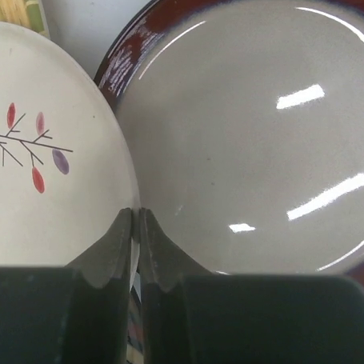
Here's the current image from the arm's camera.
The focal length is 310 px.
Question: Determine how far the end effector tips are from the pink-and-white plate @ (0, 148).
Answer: About 10.7 cm

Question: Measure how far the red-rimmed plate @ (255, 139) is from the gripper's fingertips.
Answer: About 8.7 cm

